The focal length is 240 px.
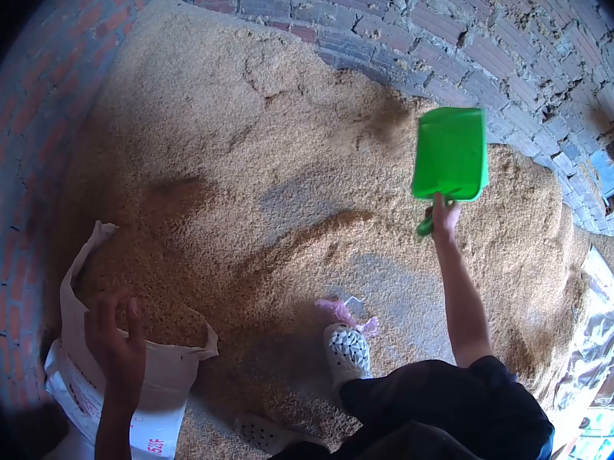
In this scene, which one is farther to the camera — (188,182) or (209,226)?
(188,182)

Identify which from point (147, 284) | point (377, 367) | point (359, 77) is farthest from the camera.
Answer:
point (359, 77)

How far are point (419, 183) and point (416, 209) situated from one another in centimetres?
13.5

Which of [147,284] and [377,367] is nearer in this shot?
[147,284]

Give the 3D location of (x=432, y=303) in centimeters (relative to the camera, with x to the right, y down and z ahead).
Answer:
(41.1, 24.4, 67.1)

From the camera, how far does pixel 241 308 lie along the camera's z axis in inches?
22.15

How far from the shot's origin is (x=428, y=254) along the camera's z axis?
70.4cm

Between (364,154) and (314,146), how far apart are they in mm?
178

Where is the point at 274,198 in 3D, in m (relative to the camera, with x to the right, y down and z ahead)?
(-0.100, -0.099, 0.720)

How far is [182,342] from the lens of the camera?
44.6cm

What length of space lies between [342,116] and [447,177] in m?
0.406

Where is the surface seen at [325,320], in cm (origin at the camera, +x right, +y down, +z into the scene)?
(5.0, 24.9, 61.7)

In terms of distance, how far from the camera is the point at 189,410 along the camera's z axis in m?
0.481

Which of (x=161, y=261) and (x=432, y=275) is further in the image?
(x=432, y=275)

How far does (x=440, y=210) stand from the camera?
19.33 inches

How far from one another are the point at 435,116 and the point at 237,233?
693mm

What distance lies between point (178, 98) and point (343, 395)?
0.979 meters

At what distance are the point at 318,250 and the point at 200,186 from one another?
0.399 m

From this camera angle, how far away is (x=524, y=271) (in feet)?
2.322

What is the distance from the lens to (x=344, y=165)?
0.780 metres

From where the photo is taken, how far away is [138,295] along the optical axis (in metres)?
0.429

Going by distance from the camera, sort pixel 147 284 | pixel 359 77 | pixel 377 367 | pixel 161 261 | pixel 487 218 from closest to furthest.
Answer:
pixel 147 284
pixel 161 261
pixel 377 367
pixel 359 77
pixel 487 218

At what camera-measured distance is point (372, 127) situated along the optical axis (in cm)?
74.3
